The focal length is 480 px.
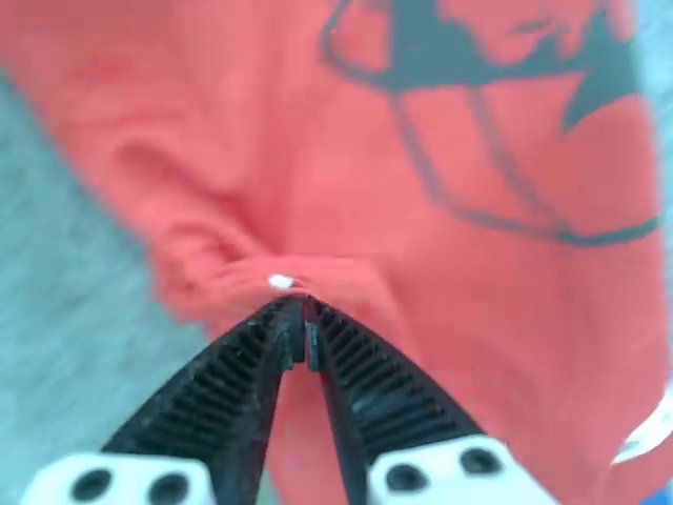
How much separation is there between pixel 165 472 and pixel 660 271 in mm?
149

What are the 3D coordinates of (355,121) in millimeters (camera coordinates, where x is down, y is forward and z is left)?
(-36, 137, -7)

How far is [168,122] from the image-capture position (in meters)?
0.13

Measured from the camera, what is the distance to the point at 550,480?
161 mm

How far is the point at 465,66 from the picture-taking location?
5.21 inches

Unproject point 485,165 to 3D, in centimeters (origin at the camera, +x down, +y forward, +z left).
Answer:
(-2.4, 14.1, -4.6)

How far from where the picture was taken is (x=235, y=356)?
105mm

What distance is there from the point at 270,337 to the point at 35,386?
95mm

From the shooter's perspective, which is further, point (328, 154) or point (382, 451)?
point (328, 154)

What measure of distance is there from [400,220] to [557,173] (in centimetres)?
4.8

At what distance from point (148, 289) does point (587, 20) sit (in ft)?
0.48

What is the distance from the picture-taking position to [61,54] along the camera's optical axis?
12.1 cm

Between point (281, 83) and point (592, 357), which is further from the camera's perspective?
point (592, 357)

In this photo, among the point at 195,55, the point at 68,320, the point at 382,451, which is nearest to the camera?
the point at 382,451

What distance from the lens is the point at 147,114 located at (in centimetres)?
13.0

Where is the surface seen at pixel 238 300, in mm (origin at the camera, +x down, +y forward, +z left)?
(15, 139, 27)

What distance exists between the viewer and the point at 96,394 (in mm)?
159

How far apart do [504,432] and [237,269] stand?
10.5cm

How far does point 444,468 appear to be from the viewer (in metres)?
0.07

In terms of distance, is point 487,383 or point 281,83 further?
point 487,383

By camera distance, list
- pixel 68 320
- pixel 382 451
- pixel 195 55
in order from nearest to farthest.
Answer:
pixel 382 451, pixel 195 55, pixel 68 320

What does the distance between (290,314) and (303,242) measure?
0.03 meters

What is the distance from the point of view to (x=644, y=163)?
0.458 ft
